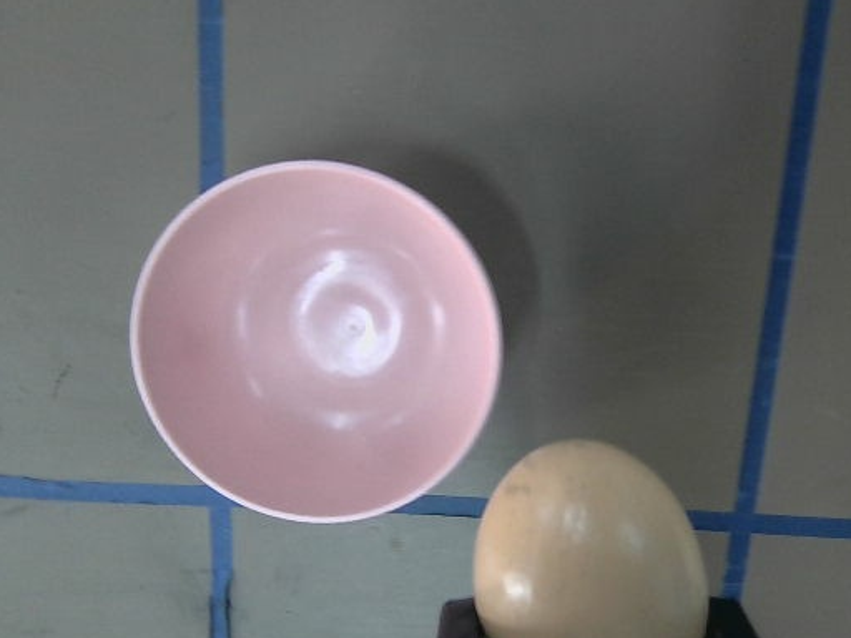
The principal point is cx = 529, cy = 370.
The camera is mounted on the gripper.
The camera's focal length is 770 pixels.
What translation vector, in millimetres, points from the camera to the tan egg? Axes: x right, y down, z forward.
(10, 35, 133)
